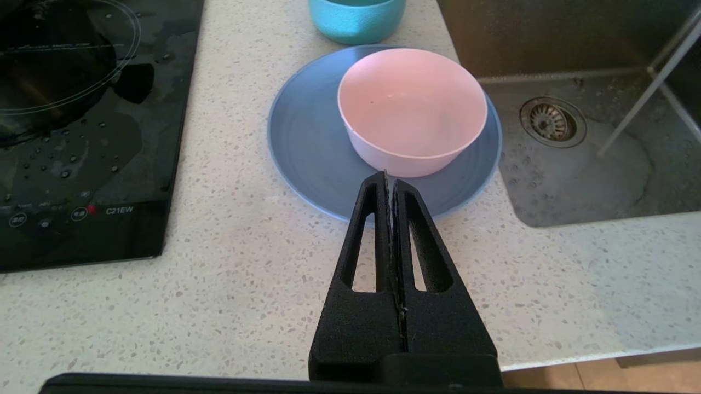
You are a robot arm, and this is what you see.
Prompt: Give me the depth of the blue-grey plate at (306, 148).
[A] 3.6 in
[B] 12.2 in
[C] 6.7 in
Response: B

Prompt: If you stretched a string from point (61, 25) straight to the blue-grey plate at (306, 148), how long would it be?
[A] 61.2 in
[B] 28.3 in
[C] 13.1 in
[D] 132.4 in
Response: C

Prompt: Point (75, 158) to point (137, 107), how far?
[A] 5.9 in
[B] 1.3 in
[C] 2.8 in
[D] 12.3 in
Response: C

Prompt: How far is point (75, 158) from where the picture was taken?
[A] 43.8 in
[B] 23.3 in
[C] 6.6 in
[D] 12.4 in
Response: D

Prompt: If you stretched a string from point (309, 32) straight to point (586, 46), how long would it be?
[A] 21.2 in
[B] 10.6 in
Response: A

Prompt: What's the depth to point (586, 46)?
[A] 12.5 in
[B] 25.3 in
Response: B

Prompt: For the log: distance between point (68, 276) and point (55, 117)?
[A] 0.9 in
[B] 1.8 in
[C] 3.4 in
[D] 6.5 in
Response: D

Prompt: Estimate the distance from the camera to point (137, 107).
[A] 26.5 in
[B] 13.5 in
Response: B

